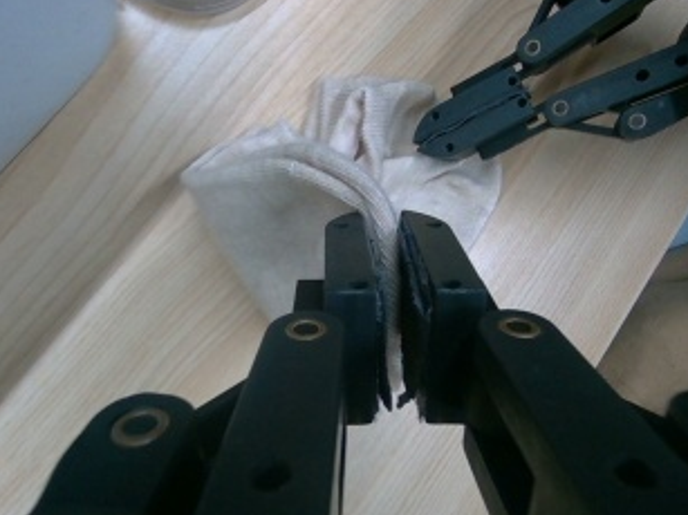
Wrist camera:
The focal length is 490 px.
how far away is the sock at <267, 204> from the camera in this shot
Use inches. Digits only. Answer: 5.9
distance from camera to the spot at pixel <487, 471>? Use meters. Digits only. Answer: 0.074
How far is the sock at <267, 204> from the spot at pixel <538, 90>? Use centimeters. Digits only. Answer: 13.5
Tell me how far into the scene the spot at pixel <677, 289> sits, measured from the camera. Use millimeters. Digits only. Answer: 272
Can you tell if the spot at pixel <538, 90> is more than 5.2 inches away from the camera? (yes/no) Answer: yes
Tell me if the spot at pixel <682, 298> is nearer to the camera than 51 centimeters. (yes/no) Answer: yes
